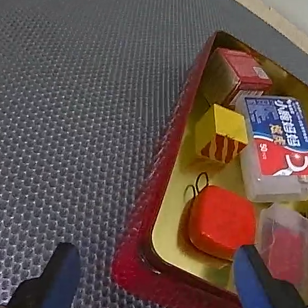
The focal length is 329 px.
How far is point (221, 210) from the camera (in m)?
0.230
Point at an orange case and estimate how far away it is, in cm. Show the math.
Pixel: (220, 225)
Edges: (208, 255), (233, 192)
Size in the image = √((233 − 208)² + (255 − 192)²) = 68 px
Real size ≈ 5.0 cm
Depth = focal length × real size / size in the image = 329 × 5.0 / 68 = 24.2 cm
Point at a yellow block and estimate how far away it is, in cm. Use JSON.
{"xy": [222, 134], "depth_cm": 24.7}
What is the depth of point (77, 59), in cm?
28.9
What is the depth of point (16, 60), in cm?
26.2
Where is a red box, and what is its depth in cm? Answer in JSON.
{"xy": [241, 70], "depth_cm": 28.1}
